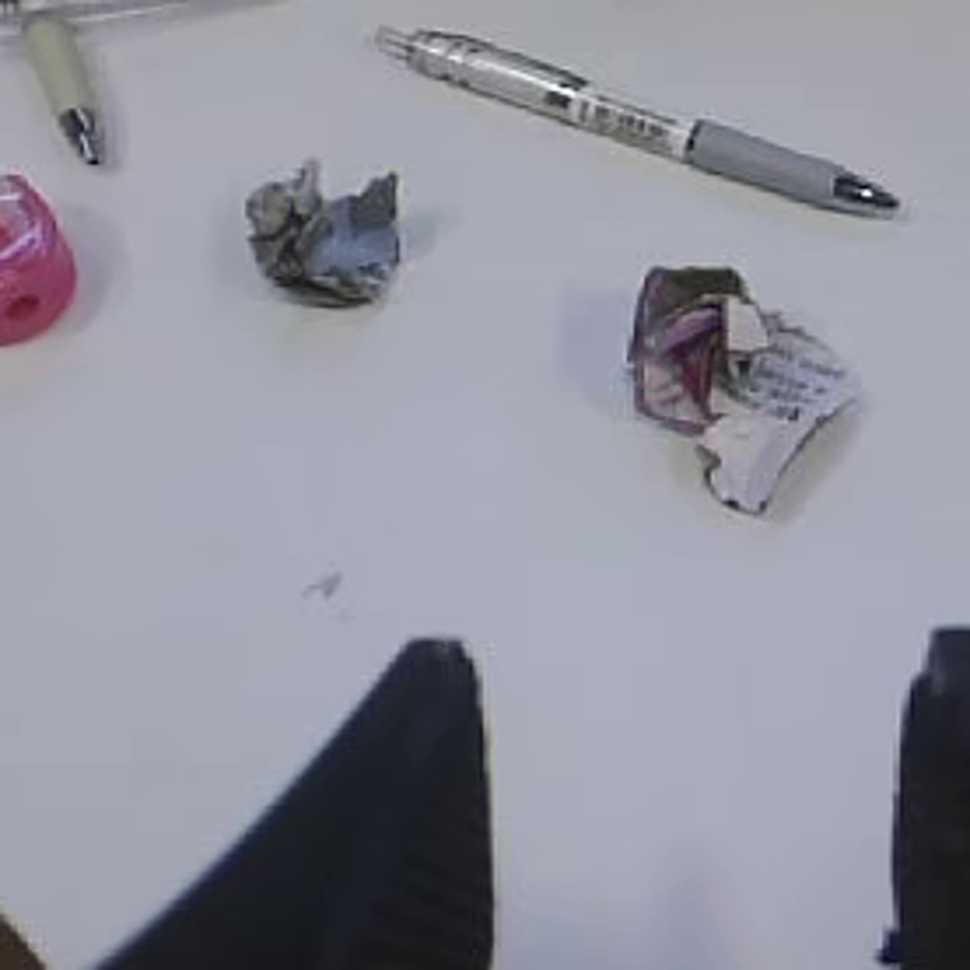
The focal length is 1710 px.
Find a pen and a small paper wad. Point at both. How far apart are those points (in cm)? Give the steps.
Pen: at (470, 64), depth ≈ 45.9 cm
Small paper wad: at (730, 372), depth ≈ 38.8 cm
Gap across the image ≈ 10.5 cm
Depth gap = 45.9 − 38.8 = 7.1 cm
Straight-line distance = √(gap across the image² + depth gap²) = √(10.5² + 7.1²) = 12.7 cm
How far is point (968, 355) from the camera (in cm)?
41.0
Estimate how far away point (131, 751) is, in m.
0.350
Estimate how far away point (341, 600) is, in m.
0.371
